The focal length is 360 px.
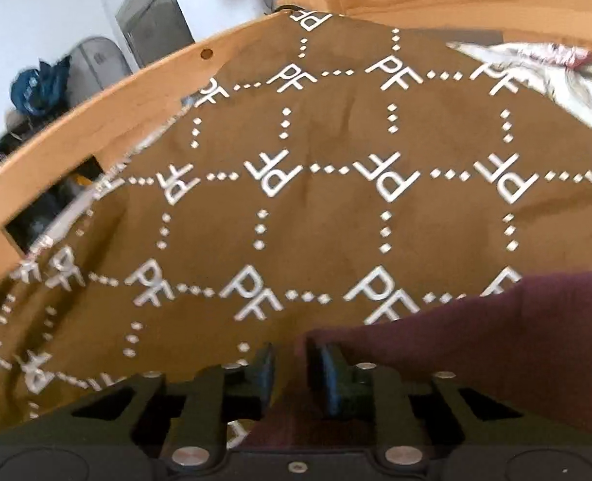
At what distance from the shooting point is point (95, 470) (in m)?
0.044

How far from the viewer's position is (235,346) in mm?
194

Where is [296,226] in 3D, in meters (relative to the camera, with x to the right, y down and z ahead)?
(0.000, -0.008, 0.207)

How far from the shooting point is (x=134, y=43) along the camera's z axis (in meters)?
1.354

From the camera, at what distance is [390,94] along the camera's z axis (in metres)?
0.217

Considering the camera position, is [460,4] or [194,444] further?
[460,4]

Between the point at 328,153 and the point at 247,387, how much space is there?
0.157m

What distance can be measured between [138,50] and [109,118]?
4.391ft

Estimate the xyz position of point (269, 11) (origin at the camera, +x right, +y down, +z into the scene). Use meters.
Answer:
(-0.050, -0.430, 0.585)

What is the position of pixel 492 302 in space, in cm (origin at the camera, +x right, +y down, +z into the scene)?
(8.2, 2.5, 13.5)

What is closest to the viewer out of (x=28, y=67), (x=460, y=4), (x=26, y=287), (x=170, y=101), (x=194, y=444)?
(x=194, y=444)

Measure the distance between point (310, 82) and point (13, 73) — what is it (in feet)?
6.479

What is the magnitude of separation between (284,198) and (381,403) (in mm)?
154

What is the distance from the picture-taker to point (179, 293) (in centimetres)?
21.3

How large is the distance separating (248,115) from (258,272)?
0.363ft

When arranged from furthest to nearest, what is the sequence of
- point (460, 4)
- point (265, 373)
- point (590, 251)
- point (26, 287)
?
point (460, 4) → point (26, 287) → point (590, 251) → point (265, 373)

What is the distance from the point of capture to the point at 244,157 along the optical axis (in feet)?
0.754

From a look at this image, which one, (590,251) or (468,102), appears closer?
(590,251)

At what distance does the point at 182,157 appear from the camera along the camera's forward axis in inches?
9.70

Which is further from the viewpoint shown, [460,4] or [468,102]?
[460,4]

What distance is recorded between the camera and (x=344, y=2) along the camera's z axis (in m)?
0.371

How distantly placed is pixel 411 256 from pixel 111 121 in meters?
0.356

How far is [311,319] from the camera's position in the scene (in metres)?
0.191
